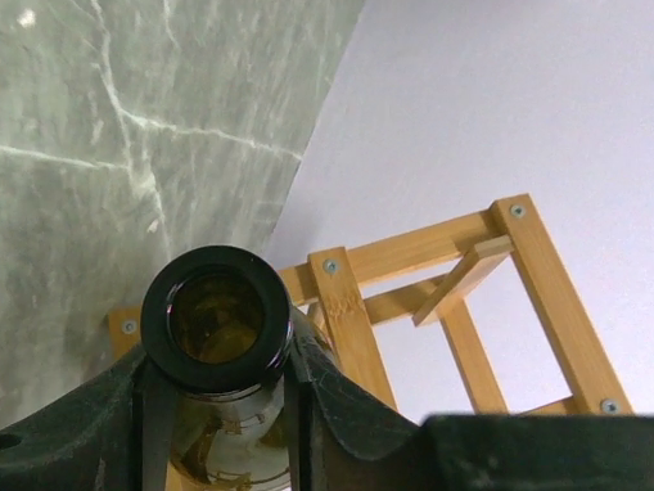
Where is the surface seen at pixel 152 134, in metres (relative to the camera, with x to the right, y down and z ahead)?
(-0.072, -0.045, 0.222)

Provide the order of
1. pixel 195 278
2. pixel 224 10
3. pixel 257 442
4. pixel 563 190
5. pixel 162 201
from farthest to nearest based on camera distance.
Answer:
pixel 563 190
pixel 162 201
pixel 224 10
pixel 257 442
pixel 195 278

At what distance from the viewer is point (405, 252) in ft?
0.988

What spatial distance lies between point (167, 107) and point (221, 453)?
14.2 centimetres

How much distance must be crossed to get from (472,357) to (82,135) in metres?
0.304

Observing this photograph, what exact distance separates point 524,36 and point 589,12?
0.043 metres

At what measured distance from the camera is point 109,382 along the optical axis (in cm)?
9.5

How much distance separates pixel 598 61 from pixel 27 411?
0.439 m

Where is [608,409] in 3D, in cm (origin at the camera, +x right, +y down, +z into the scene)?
(12.7, 7.5, 27.0)

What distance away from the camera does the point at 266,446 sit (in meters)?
0.155

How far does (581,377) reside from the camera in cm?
27.2

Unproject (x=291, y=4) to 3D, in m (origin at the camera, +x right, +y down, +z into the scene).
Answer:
(-0.020, -0.130, 0.305)

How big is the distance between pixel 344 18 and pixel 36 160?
0.311 m

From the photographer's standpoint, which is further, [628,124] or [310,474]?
[628,124]

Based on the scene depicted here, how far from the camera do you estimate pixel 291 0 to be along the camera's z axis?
0.302 m

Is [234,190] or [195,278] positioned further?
[234,190]

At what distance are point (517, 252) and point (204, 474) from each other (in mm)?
204

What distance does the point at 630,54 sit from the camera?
1.415 ft

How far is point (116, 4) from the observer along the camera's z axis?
165mm

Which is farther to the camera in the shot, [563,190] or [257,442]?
[563,190]

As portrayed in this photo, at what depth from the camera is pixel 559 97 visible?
45.0cm

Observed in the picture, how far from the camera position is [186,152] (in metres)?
0.262

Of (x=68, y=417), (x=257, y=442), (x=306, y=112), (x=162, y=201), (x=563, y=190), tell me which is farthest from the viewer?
(x=563, y=190)
